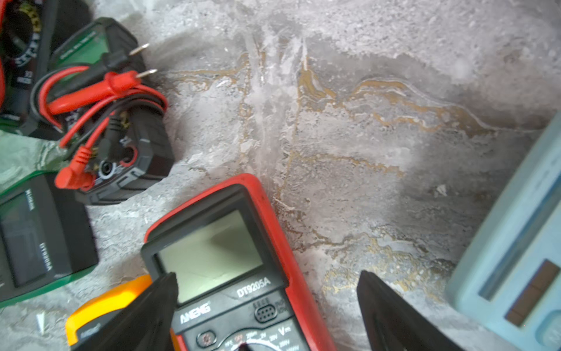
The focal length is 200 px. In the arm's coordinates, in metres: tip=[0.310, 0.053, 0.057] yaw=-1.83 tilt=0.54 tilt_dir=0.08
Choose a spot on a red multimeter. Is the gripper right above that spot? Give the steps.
Red multimeter: at (246, 306)
Spot straight below the gripper: (277, 268)
Gap right in the picture ≈ -0.019 m
Gap up in the picture ≈ -0.023 m
Picture right, in the arm's axes = (cos(yaw), sin(yaw)) = (cos(-1.83), sin(-1.83)) = (-0.256, -0.967)
Picture up, in the arm's axes = (-sin(yaw), cos(yaw)) = (0.967, -0.256)
Move = gap right × picture right + gap up × picture up = -0.019 × (-0.256, -0.967) + (-0.023) × (0.967, -0.256) = (-0.017, 0.024) m
New position = tip + move = (0.310, 0.053) + (-0.017, 0.024) = (0.293, 0.077) m
Distance to move = √((-0.017)² + 0.024²) = 0.029 m
Lined up (within 0.02 m)? 0.029 ≥ 0.02, so no
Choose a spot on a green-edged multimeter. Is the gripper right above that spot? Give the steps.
Green-edged multimeter: at (47, 245)
Spot straight below the gripper: (277, 268)
Gap right in the picture ≈ -0.178 m
Gap up in the picture ≈ -0.001 m
Picture right, in the arm's axes = (cos(yaw), sin(yaw)) = (cos(-1.83), sin(-1.83)) = (-0.256, -0.967)
Picture up, in the arm's axes = (-sin(yaw), cos(yaw)) = (0.967, -0.256)
Move = gap right × picture right + gap up × picture up = -0.178 × (-0.256, -0.967) + (-0.001) × (0.967, -0.256) = (0.045, 0.172) m
New position = tip + move = (0.310, 0.053) + (0.045, 0.172) = (0.355, 0.225) m
Distance to move = √(0.045² + 0.172²) = 0.178 m
Lined up (within 0.02 m)? 0.178 ≥ 0.02, so no
